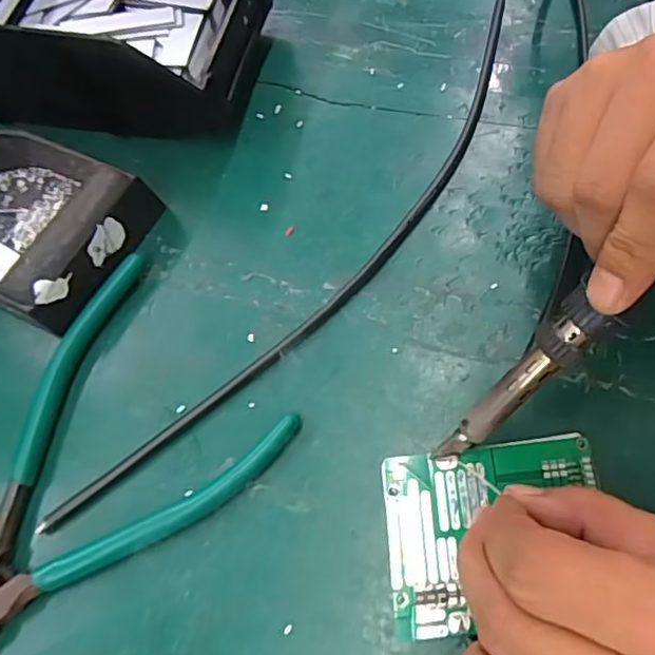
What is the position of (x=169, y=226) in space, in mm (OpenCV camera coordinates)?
(-76, -53, 314)

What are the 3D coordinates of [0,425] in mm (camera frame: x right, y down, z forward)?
(-134, 37, 293)

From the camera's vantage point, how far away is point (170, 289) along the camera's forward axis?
0.989 feet

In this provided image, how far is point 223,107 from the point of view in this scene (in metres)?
0.304

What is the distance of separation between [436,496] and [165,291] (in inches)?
6.07

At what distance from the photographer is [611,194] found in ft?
0.593

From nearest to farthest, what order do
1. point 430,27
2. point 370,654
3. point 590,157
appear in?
point 590,157 < point 370,654 < point 430,27

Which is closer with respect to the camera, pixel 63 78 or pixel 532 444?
pixel 532 444

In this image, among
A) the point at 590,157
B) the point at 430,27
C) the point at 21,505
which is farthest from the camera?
the point at 430,27

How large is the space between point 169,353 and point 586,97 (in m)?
0.205

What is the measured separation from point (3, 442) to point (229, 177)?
0.151 meters

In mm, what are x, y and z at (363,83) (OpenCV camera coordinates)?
(20, -137, 326)

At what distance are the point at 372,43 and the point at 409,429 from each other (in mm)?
217

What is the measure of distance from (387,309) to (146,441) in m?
0.114

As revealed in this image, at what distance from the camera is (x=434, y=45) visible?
32.5 centimetres

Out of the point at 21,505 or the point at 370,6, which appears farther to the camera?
the point at 370,6

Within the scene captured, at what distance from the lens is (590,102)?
0.628 ft

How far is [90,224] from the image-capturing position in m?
0.283

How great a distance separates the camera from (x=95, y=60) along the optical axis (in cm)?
27.8

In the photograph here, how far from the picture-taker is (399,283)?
0.283 metres

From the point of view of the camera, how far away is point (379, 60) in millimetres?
328

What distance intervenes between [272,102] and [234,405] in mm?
164

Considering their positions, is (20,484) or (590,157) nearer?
(590,157)
